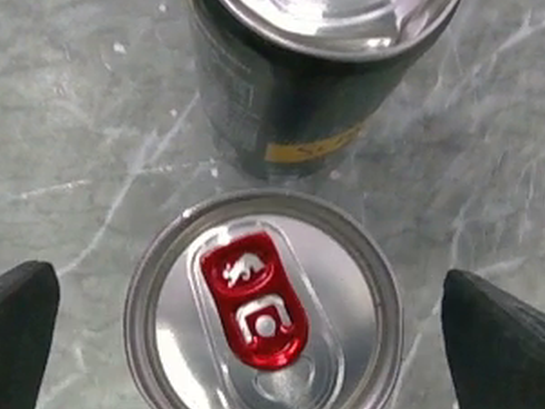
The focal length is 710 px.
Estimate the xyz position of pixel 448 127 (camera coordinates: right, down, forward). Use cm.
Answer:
(6.7, -2.9, 27.1)

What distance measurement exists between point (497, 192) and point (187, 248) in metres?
0.170

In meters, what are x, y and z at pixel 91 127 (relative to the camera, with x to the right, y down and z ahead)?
(-0.069, -0.029, 0.267)

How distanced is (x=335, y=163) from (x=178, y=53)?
0.073 meters

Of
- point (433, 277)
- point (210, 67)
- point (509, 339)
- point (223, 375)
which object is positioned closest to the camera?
point (509, 339)

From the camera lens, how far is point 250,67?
0.444 ft

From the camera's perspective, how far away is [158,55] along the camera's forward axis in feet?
0.886

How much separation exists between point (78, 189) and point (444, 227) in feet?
0.451

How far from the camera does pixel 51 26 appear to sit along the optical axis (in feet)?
0.886

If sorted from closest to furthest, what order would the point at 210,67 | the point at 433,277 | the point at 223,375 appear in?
the point at 223,375
the point at 210,67
the point at 433,277

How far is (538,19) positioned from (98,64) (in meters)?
0.171

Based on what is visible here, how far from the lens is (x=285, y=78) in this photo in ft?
0.439

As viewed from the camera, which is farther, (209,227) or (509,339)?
(209,227)

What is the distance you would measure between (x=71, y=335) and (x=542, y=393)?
0.201m

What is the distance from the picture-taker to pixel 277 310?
13.1cm

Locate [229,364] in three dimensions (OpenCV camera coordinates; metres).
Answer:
(-0.008, 0.029, 0.129)

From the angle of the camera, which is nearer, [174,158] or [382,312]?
[382,312]

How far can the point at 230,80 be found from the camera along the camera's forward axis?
0.497 feet

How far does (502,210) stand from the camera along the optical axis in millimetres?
268

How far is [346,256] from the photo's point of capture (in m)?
0.134

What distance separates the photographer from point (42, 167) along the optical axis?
10.42 inches

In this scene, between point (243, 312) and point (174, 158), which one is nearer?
point (243, 312)
